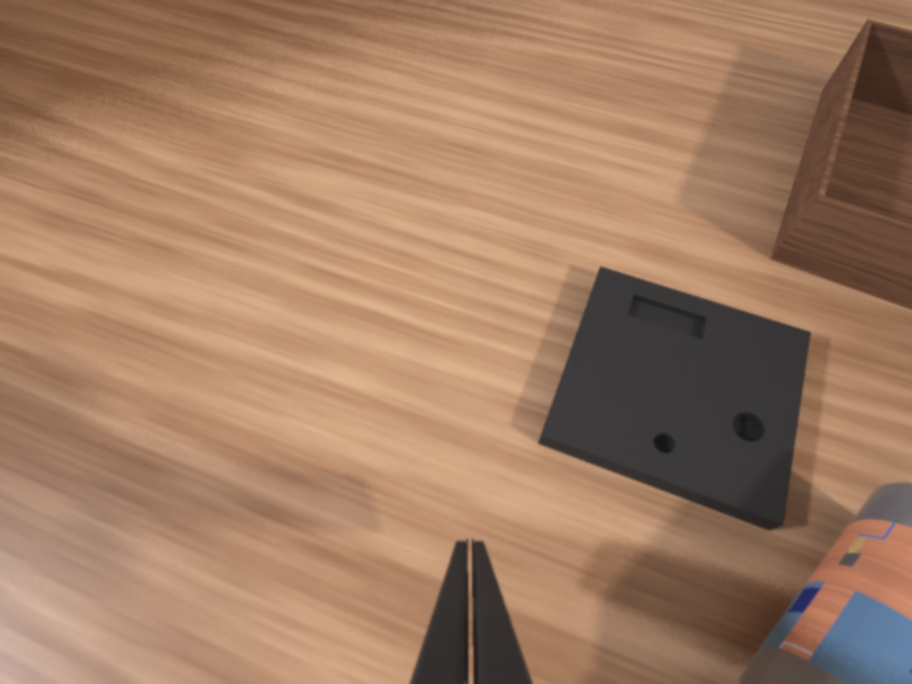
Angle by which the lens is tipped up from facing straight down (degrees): 28
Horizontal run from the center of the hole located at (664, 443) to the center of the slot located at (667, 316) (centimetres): 5
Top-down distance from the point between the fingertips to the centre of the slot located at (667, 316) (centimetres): 11
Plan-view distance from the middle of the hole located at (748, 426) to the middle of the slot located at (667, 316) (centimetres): 5
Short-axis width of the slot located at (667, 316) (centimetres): 1
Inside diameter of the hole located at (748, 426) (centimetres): 1
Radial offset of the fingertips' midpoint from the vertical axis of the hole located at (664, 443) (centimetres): 8
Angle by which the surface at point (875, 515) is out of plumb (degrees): 16
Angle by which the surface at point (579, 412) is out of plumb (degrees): 90
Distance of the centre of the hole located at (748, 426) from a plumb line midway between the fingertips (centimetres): 10
